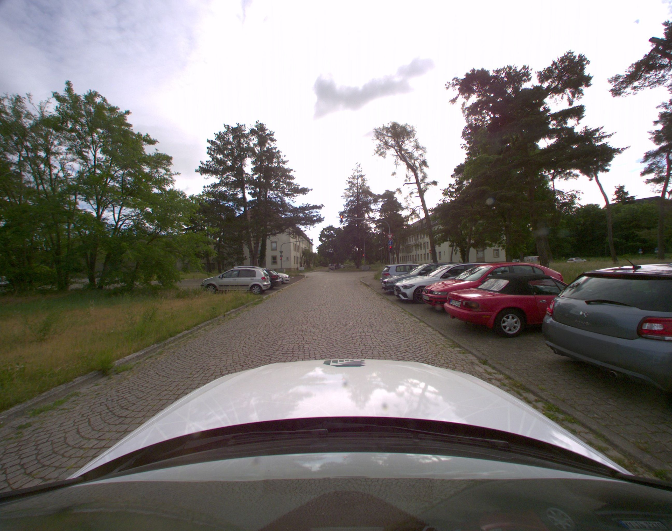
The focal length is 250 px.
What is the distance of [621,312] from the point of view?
9.16ft

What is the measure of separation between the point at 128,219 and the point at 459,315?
16224mm

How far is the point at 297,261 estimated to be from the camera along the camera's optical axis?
245ft

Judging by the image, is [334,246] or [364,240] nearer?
[364,240]

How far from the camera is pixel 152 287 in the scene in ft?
46.4

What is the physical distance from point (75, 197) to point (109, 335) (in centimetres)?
982

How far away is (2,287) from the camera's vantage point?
40.6ft

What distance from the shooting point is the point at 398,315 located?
768cm

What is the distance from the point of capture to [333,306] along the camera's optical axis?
8969 mm

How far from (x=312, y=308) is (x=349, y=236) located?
4675 cm

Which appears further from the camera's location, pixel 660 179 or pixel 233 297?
pixel 660 179

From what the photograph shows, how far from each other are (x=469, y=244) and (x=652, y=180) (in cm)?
4429

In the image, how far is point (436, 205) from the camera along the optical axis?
15.8m

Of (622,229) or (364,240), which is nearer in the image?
(364,240)

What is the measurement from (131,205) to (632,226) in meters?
114

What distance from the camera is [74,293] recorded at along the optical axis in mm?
11101

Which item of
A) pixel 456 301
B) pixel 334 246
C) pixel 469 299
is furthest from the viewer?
pixel 334 246

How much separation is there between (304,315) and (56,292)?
41.2 feet

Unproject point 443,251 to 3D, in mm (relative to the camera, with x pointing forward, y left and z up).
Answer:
(67465, -27531, 3205)

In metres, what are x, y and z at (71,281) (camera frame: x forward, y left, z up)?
(13.42, 14.38, -0.93)

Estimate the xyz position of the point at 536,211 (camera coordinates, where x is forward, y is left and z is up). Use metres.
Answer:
(14.29, -11.13, 2.92)

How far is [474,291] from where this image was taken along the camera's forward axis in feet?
18.6

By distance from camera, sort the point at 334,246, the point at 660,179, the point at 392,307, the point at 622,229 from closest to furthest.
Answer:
the point at 392,307, the point at 660,179, the point at 334,246, the point at 622,229
